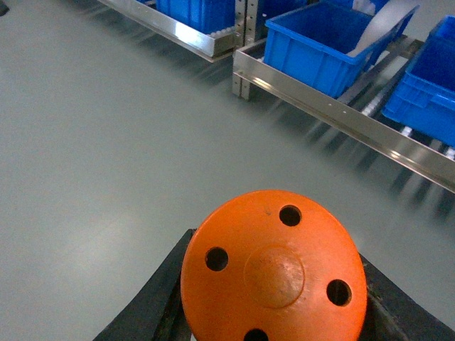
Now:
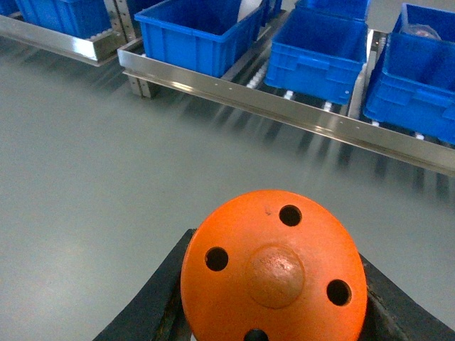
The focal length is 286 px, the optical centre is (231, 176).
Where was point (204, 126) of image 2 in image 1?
[295, 140]
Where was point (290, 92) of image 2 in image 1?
[408, 129]
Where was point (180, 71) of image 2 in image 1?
[294, 83]
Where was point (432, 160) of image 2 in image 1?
out of view
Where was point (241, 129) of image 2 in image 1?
[333, 151]
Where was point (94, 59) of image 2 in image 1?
[210, 54]
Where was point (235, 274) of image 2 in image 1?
moved
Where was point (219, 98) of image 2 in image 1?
[326, 118]
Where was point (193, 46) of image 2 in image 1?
[317, 62]
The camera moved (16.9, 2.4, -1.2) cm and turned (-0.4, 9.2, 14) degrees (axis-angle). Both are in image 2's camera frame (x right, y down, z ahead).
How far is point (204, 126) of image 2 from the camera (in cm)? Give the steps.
In image 1: (295, 140)
Lens distortion: small
With the camera's turn undone = (295, 140) rotated by (0.4, -9.2, -14) degrees = (238, 130)
Shift in x = 238 - 204 = 34 px
Pixels from centre = 238 - 231 = 7 px
Depth = (focal length · move right - pixels from centre · move ahead) / shift = (286 · 16.9 - 7 · (-1.2)) / 34 = (4833.4 - (-8.4)) / 34 = 4841.8 / 34 = 142.4 cm
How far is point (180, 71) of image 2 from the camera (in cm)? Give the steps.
In image 1: (294, 83)
Lens distortion: small
With the camera's turn undone = (294, 83) rotated by (0.4, -9.2, -14) degrees = (224, 75)
Shift in x = 224 - 180 = 44 px
Pixels from centre = 224 - 231 = -7 px
Depth = (focal length · move right - pixels from centre · move ahead) / shift = (286 · 16.9 - (-7) · (-1.2)) / 44 = (4833.4 - 8.4) / 44 = 4825 / 44 = 109.7 cm
